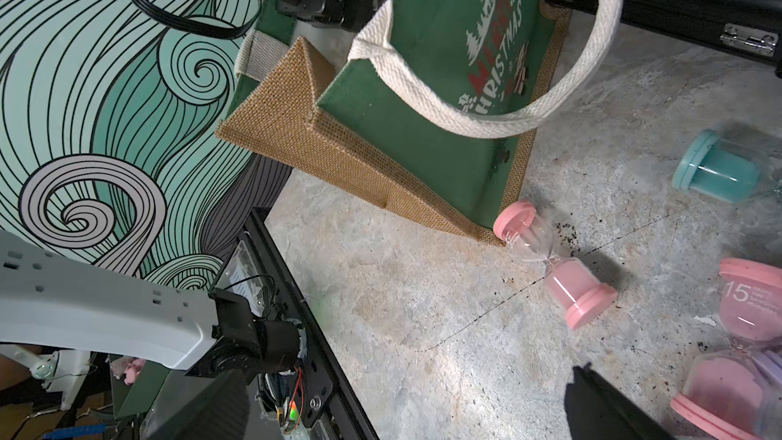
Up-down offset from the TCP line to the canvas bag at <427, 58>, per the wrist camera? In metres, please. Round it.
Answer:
Shift 0.07 metres up to line up.
